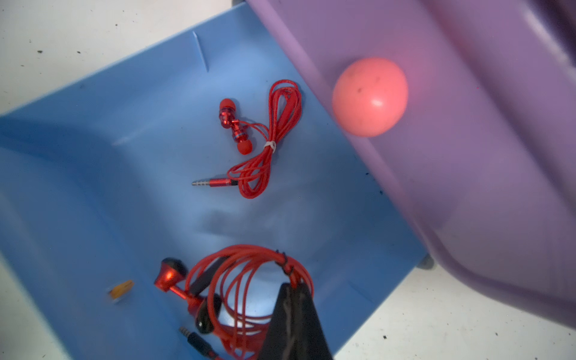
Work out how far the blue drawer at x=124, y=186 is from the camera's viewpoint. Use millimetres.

146 millimetres

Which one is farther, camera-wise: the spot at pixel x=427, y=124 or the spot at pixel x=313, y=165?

The spot at pixel x=313, y=165

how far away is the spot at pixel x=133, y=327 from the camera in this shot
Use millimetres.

105 millimetres

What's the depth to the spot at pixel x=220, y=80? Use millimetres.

172 millimetres

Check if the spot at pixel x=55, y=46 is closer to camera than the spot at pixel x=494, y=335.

Yes

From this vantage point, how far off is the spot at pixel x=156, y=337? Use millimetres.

115 millimetres

